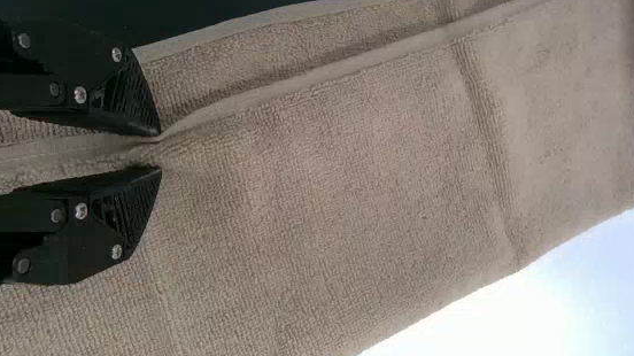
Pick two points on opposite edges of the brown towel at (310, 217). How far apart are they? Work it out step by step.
Actual size ≈ 17.5 cm
Opposite edges: (251, 18), (351, 354)
Size in the image = √((351 - 251)² + (354 - 18)²) = 351 px
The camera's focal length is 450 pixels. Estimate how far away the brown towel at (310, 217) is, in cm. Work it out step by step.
Depth = focal length × actual size / size in the image = 450 × 17.5 / 351 = 22.4 cm
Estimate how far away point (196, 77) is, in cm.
20.3
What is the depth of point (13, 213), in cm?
11.9
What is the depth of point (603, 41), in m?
0.291
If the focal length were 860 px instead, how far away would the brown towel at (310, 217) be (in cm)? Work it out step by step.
Depth = focal length × actual size / size in the image = 860 × 17.5 / 351 = 42.9 cm
